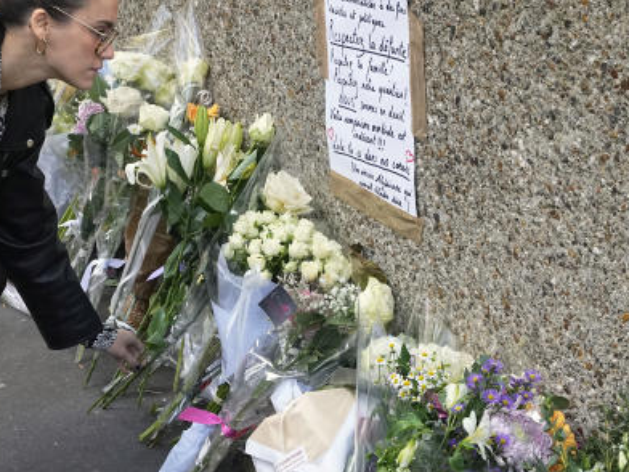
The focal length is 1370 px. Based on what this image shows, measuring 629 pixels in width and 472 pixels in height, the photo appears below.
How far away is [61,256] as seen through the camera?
3350mm

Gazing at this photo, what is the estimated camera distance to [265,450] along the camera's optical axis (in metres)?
2.83

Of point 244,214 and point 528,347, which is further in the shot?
point 244,214

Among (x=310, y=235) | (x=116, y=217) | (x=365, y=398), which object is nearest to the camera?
(x=365, y=398)

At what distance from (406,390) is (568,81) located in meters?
0.67

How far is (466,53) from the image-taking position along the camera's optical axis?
284 centimetres

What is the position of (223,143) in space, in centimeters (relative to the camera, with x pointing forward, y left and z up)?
(377, 25, 26)

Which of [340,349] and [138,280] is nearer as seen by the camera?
[340,349]

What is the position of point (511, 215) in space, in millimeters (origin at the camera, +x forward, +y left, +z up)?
(2805, -401, 41)

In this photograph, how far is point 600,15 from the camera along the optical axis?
94.0 inches

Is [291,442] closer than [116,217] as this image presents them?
Yes

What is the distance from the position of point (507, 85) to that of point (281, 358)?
0.88 m

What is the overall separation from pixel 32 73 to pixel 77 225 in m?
1.43

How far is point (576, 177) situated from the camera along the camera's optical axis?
8.38 ft

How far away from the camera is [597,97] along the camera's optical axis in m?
2.45

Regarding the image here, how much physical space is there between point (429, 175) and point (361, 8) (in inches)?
16.8

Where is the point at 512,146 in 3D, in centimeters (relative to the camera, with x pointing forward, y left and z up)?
(274, -40, 18)

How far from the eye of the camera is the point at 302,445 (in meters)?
2.78

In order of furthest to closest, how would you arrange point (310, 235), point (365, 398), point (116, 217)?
point (116, 217)
point (310, 235)
point (365, 398)

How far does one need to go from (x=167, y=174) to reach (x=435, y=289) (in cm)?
96

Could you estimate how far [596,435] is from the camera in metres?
2.67

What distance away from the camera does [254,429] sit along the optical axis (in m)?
3.10

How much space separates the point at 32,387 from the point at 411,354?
4.94ft
